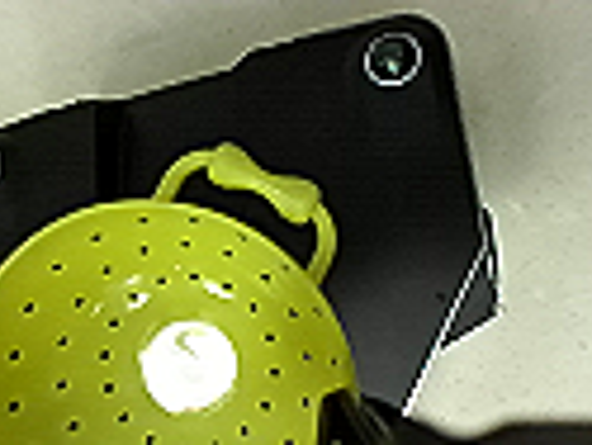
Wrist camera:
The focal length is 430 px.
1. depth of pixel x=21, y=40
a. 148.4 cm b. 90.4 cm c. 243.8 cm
b
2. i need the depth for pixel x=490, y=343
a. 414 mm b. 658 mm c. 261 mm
b
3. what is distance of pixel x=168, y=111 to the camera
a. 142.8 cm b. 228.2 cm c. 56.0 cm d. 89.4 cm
c
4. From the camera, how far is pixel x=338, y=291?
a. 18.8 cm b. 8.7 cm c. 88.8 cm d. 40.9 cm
d
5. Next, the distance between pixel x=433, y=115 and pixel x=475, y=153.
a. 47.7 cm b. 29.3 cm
b
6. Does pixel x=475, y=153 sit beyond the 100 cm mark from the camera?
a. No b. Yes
a
